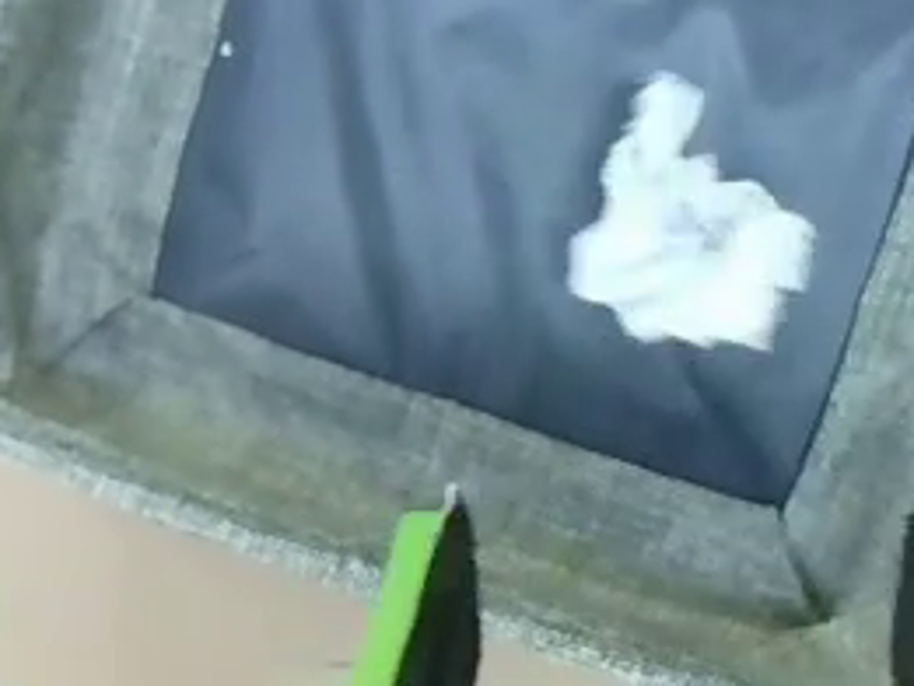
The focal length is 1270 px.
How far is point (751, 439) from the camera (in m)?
0.36
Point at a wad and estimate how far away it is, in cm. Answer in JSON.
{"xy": [695, 218], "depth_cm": 35.8}
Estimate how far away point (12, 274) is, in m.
0.34
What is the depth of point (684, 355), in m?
0.36
